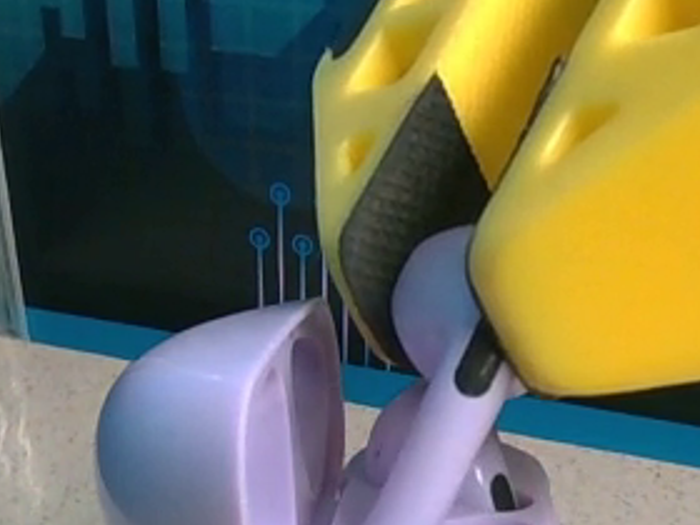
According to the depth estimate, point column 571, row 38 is 10.7 cm from the camera.
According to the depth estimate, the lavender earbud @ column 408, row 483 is 7.6 cm from the camera.
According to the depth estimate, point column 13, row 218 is 85.8 cm from the camera.
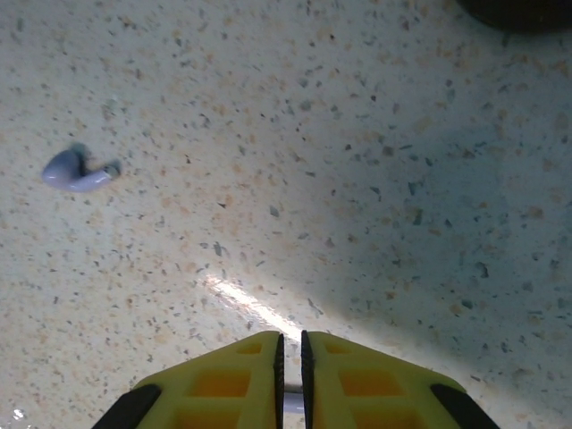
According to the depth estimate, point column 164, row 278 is 13.8 cm from the camera.
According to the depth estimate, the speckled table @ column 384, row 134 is 10.1 cm from the camera.
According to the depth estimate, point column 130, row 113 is 13.5 cm from the camera.
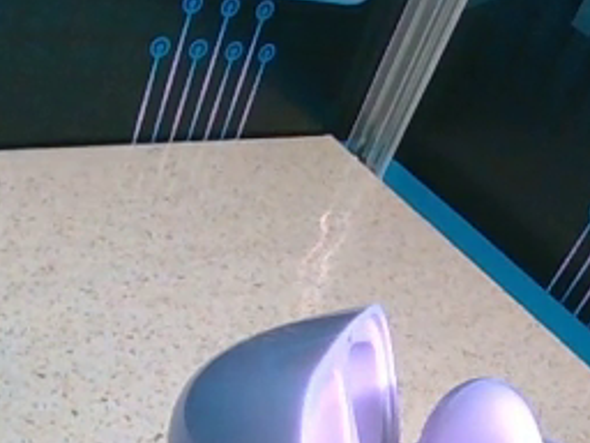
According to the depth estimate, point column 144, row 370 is 56.8 cm from the camera.
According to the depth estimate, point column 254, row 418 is 7.1 cm from the camera.
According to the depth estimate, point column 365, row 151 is 96.6 cm from the camera.
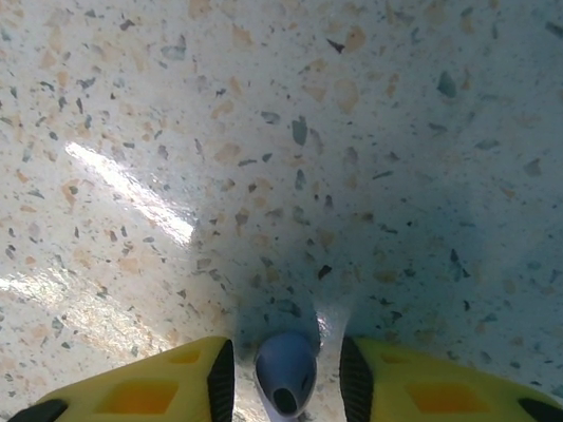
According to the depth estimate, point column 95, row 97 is 8.1 cm from the camera.
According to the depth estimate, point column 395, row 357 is 7.8 cm from the camera.
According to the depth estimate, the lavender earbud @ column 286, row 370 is 8.3 cm from the camera.
